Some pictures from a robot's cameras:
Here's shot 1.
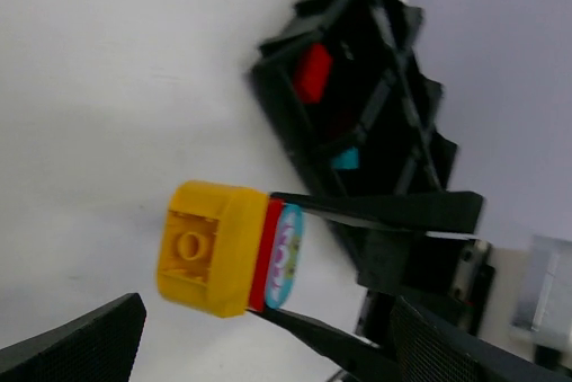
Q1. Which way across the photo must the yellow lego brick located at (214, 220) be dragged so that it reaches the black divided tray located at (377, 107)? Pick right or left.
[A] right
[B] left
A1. [A] right

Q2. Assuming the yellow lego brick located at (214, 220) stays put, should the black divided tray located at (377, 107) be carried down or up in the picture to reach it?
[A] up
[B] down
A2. [B] down

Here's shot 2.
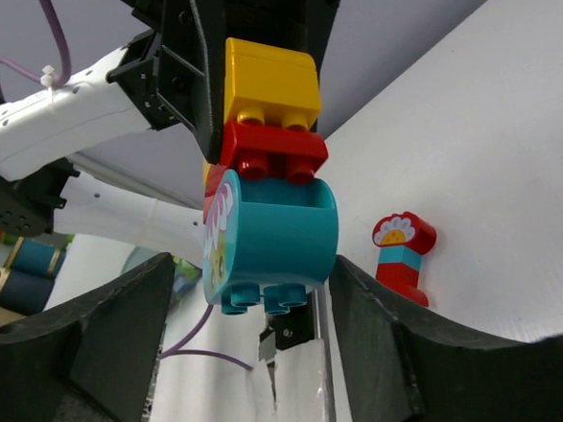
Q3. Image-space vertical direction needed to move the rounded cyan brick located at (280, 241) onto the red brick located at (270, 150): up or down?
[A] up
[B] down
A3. [A] up

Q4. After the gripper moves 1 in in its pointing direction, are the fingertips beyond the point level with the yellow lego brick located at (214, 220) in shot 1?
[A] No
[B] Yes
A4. [A] No

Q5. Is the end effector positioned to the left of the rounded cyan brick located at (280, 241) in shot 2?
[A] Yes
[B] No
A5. [A] Yes

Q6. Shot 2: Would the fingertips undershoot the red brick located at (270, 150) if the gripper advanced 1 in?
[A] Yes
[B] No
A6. [B] No

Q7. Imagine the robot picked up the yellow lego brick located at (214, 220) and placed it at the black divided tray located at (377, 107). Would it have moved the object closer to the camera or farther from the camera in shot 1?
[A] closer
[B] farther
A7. [B] farther

